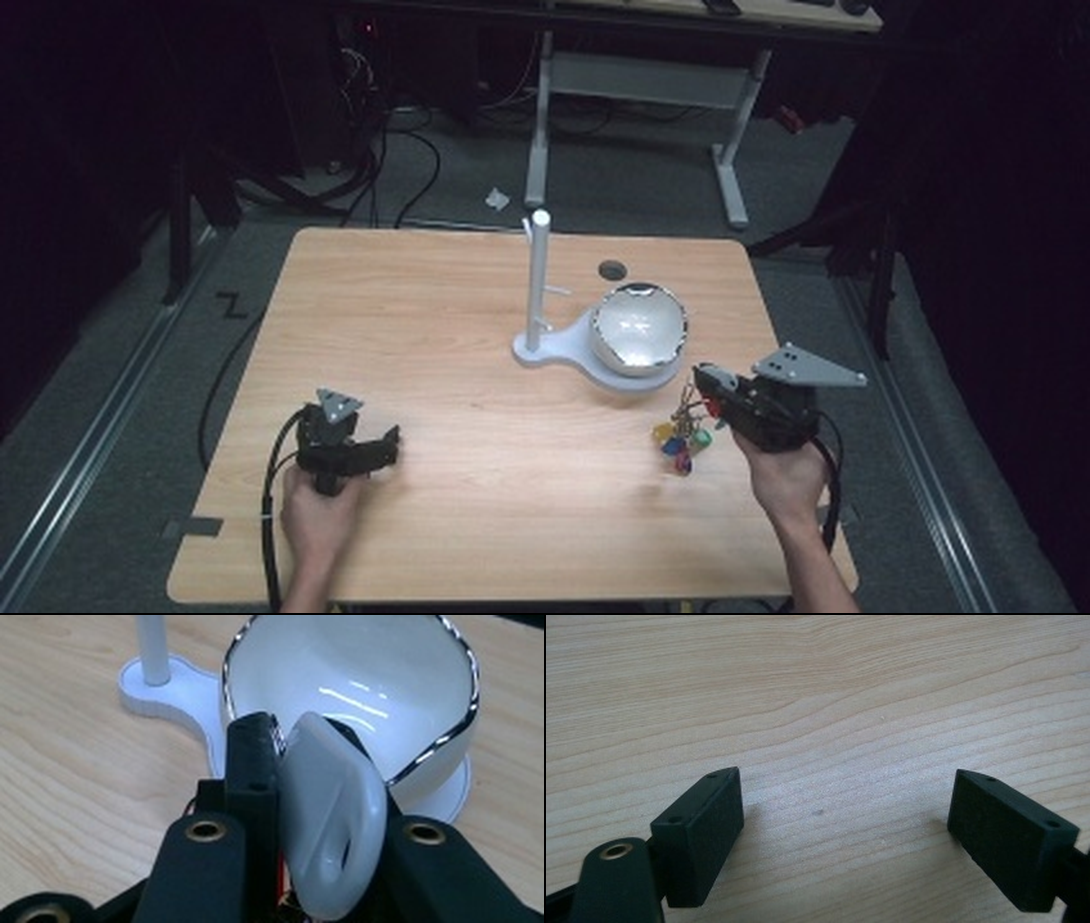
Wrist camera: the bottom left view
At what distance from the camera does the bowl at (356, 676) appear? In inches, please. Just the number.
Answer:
11.2
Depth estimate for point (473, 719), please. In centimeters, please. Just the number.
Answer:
23.2
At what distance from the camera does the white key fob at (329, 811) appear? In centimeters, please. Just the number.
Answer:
8.2
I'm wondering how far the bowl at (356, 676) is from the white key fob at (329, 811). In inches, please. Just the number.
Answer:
8.4
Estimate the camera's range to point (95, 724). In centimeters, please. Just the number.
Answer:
34.7
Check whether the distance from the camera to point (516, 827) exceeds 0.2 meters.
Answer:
yes
